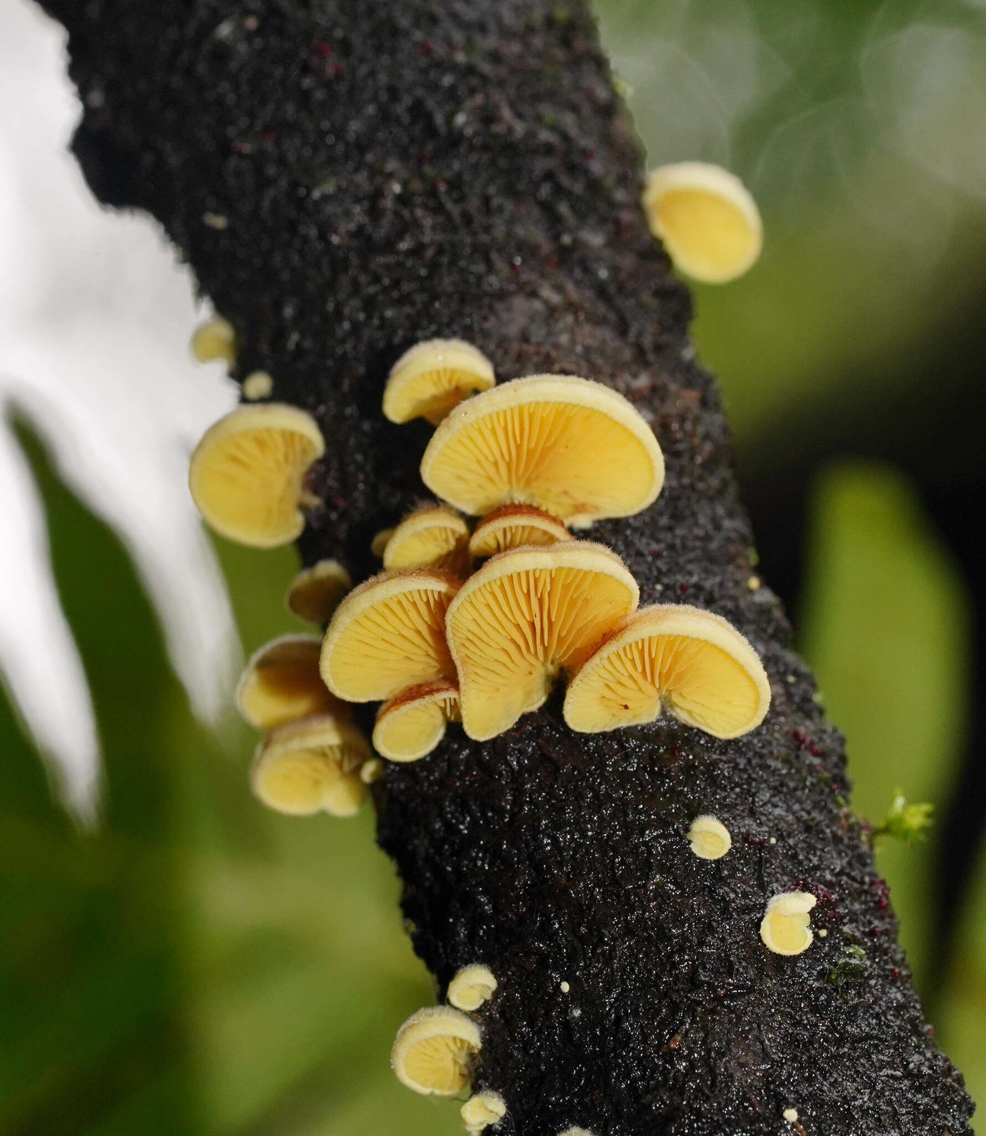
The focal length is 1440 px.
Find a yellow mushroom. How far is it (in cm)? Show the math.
Pixel: (547, 452)
Opposite edges: (426, 450), (662, 457)
Size in pixels = √((662 - 426)² + (457 - 450)²) = 236 px
Real size ≈ 1.8 cm
Depth = focal length × real size / size in pixels = 1440 × 1.8 / 236 = 11.0 cm
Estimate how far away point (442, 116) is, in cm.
12.7
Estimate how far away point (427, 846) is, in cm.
11.2
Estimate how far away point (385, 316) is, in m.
0.122
